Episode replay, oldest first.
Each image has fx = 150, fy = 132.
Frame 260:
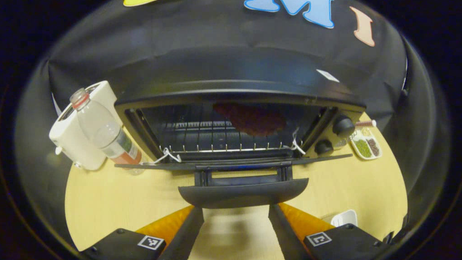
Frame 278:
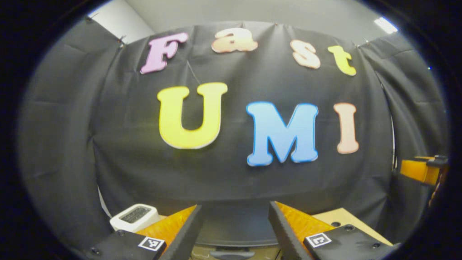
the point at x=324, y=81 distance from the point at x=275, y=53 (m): 0.323
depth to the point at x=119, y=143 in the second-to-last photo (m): 0.174
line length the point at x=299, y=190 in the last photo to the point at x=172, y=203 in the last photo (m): 0.708
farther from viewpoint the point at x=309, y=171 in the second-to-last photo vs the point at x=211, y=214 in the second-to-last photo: point at x=309, y=171 in the second-to-last photo
